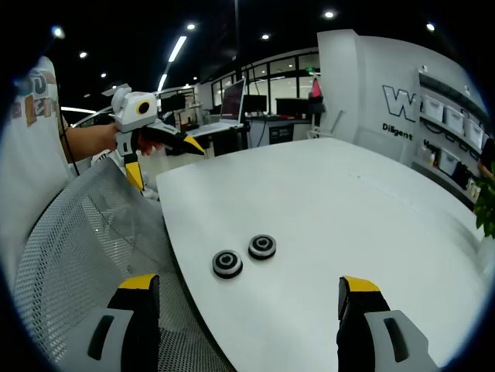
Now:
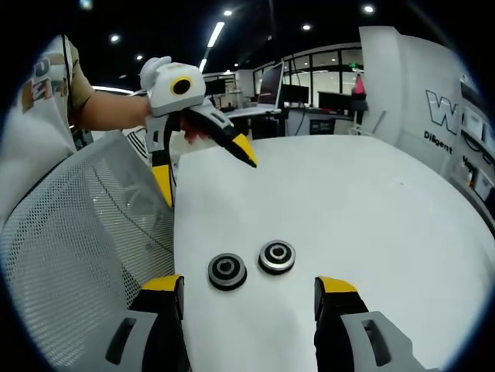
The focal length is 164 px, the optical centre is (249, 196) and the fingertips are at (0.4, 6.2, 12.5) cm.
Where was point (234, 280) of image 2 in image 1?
[234, 268]
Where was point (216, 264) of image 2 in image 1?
[219, 258]
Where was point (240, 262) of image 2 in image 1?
[236, 255]
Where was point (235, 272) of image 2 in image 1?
[234, 262]
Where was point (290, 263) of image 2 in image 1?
[273, 249]
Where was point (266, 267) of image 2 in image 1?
[255, 255]
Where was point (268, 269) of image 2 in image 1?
[257, 256]
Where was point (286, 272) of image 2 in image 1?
[271, 256]
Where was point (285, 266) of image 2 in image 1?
[269, 253]
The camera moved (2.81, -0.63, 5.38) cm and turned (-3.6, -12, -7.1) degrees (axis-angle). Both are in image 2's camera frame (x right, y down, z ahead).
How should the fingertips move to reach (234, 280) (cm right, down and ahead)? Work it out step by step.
Same point in image 1: (234, 268)
Lens distortion: small
With the camera's turn undone = (234, 268) rotated by (3.6, 12, 7.1) degrees = (260, 256)
Disparity in x = 260 − 234 = 26 px
Pixels from centre = 260 − 249 = 11 px
Depth = (focal length × move right − pixels from centre × move ahead) / disparity = (164 × 2.81 − 11 × 5.38) / 26 = (460.84 − 59.18) / 26 = 401.66 / 26 = 15.4 cm
Right of the camera ≈ -1.5 cm
Down from the camera ≈ 8.6 cm
From the fingertips = (right, down, depth) − fingertips = (-1.5, 8.6, 15.4) − (0.4, 6.2, 12.5) = (-1.9, 2.4, 2.9) cm
Between the fingers? no
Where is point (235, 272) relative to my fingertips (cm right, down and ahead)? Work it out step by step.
Same point in image 1: (234, 262)
Lens distortion: small
With the camera's turn undone = (234, 262) rotated by (3.6, 12, 7.1) degrees = (261, 250)
Disparity in x = 261 − 235 = 26 px
Pixels from centre = 261 − 249 = 12 px
Depth = (focal length × move right − pixels from centre × move ahead) / disparity = (164 × 2.81 − 12 × 5.38) / 26 = (460.84 − 64.56) / 26 = 396.28 / 26 = 15.2 cm
Right of the camera ≈ -1.4 cm
Down from the camera ≈ 7.6 cm
From the fingertips = (right, down, depth) − fingertips = (-1.4, 7.6, 15.2) − (0.4, 6.2, 12.5) = (-1.8, 1.4, 2.7) cm
Between the fingers? no
